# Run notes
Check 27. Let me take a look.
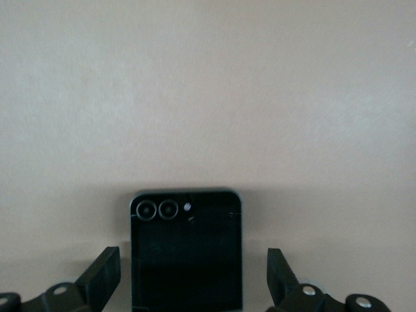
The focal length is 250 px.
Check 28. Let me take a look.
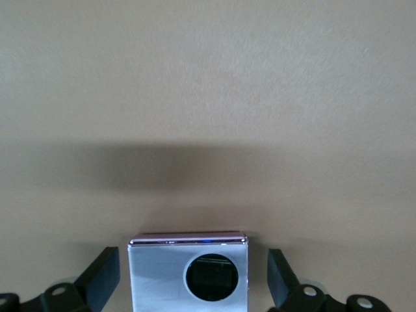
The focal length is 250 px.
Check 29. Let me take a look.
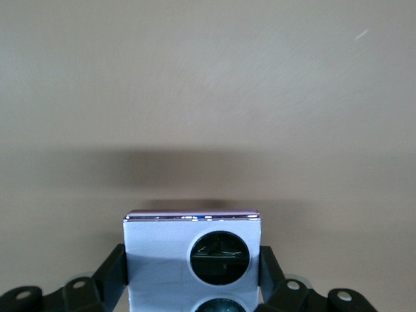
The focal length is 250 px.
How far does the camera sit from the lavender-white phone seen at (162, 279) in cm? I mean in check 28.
approx. 15.5 cm

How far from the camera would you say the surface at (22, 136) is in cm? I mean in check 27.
approx. 15.5 cm

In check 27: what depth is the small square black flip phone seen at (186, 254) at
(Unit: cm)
approx. 16.3 cm

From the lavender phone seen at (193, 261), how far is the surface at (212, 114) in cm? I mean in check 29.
approx. 9.9 cm

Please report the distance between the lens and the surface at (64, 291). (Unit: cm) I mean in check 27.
approx. 10.3 cm

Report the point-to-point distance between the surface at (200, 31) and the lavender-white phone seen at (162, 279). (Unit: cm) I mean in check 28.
approx. 15.2 cm

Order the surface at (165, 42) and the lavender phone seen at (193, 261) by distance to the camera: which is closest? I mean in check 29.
the lavender phone seen at (193, 261)

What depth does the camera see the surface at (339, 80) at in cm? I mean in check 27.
approx. 19.6 cm

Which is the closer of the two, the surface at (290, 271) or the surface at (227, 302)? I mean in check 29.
the surface at (227, 302)

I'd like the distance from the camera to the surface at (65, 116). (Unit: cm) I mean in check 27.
approx. 16.0 cm

